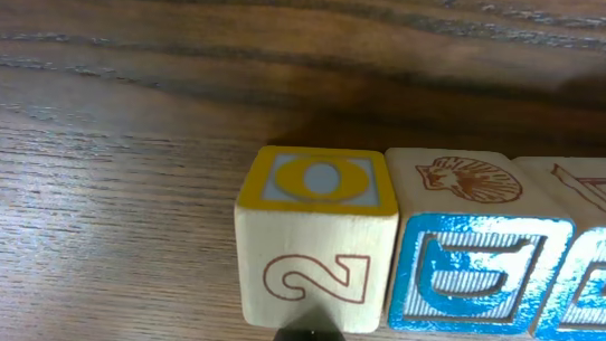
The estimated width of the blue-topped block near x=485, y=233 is 3 centimetres.
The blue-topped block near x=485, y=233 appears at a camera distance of 6 centimetres.
